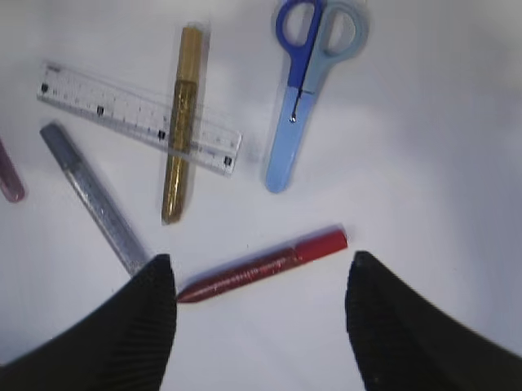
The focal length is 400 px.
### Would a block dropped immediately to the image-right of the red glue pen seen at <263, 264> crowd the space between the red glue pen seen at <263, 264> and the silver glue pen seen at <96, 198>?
no

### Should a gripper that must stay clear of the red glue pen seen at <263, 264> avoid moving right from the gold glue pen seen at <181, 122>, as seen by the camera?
yes

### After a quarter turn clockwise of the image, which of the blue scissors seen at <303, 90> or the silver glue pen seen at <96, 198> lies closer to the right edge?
the blue scissors

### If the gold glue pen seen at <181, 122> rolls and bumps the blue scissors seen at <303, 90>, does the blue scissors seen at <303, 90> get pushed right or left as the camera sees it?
right

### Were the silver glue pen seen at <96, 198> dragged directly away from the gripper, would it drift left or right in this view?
left

